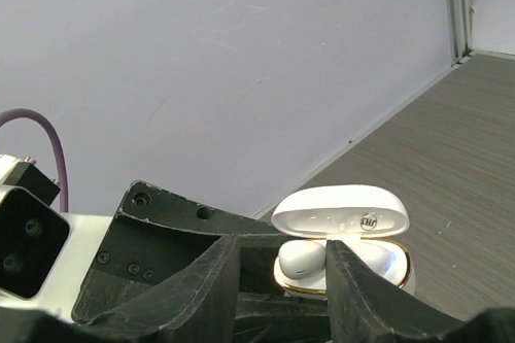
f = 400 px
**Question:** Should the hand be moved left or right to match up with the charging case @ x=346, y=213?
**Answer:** right

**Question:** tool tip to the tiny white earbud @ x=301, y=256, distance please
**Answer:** 1.1 cm

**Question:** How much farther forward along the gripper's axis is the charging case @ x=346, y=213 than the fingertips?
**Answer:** 1.2 cm

